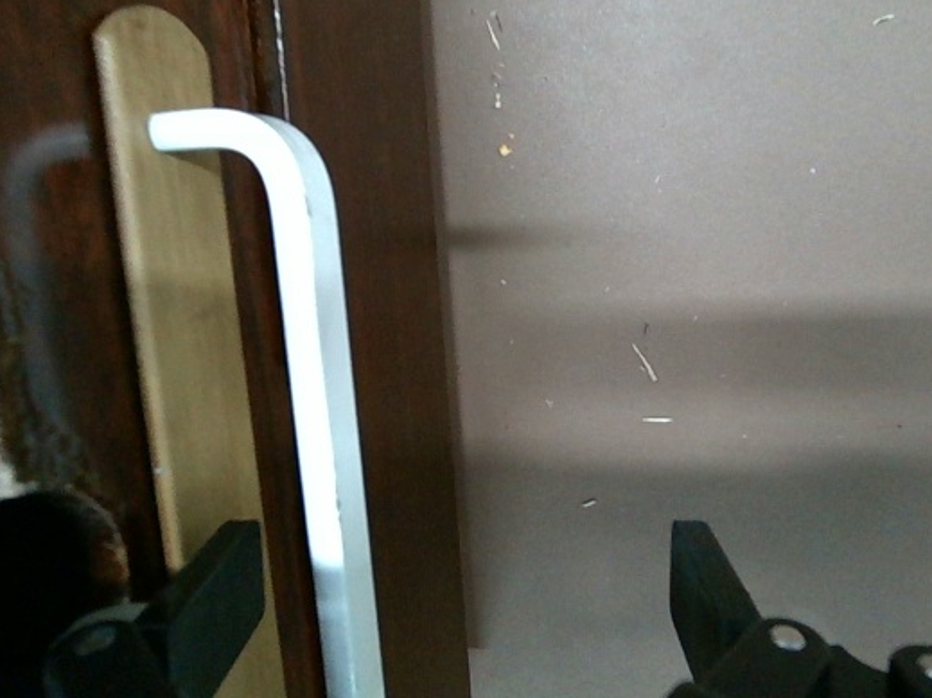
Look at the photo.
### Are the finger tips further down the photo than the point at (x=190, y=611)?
no

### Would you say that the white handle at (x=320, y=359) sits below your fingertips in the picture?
no

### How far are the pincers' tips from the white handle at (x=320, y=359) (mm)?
61

